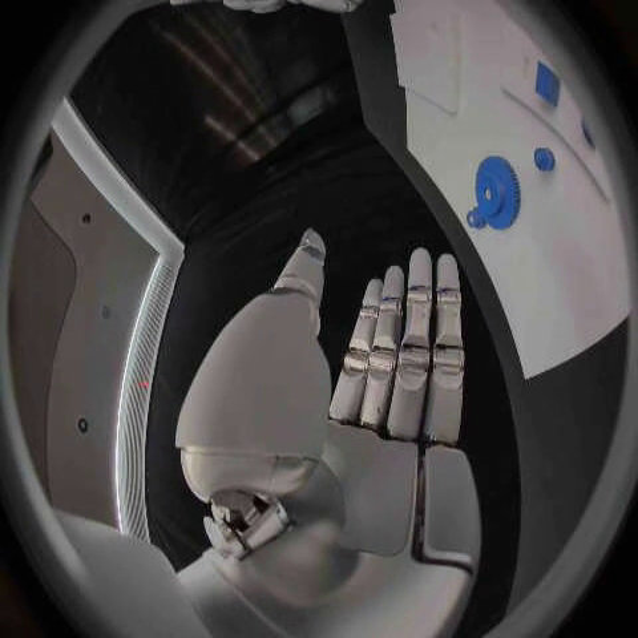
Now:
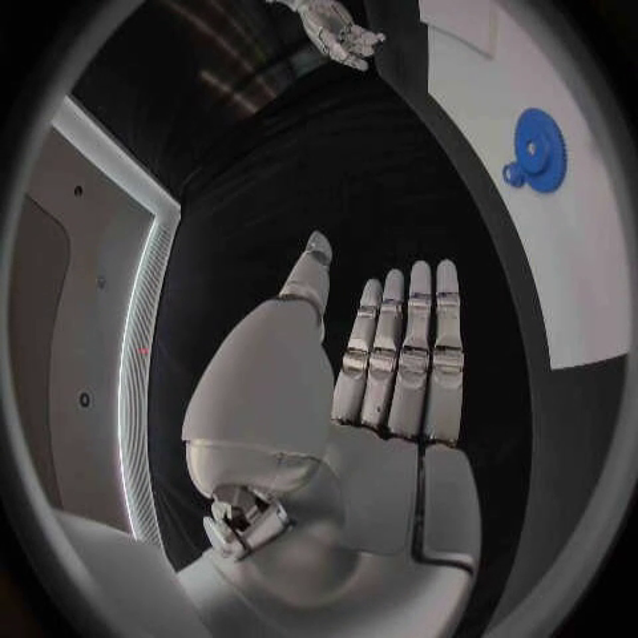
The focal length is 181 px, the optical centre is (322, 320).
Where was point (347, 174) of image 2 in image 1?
[343, 223]
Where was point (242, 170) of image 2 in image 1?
[244, 216]
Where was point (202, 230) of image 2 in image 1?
[205, 272]
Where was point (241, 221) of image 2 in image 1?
[242, 266]
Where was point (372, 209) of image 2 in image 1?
[367, 256]
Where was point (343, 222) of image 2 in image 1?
[340, 270]
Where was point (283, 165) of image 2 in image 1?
[283, 213]
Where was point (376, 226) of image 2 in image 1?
[372, 273]
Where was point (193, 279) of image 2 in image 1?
[195, 320]
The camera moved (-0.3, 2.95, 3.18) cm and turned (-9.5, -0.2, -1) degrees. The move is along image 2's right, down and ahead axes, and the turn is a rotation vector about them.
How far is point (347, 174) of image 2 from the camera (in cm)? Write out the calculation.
In image 1: (343, 223)
Lens distortion: too large to triangulate
Estimated depth ≈ 78.0 cm
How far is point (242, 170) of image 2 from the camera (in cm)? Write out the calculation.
In image 1: (244, 216)
Lens distortion: too large to triangulate
Estimated depth ≈ 104.5 cm
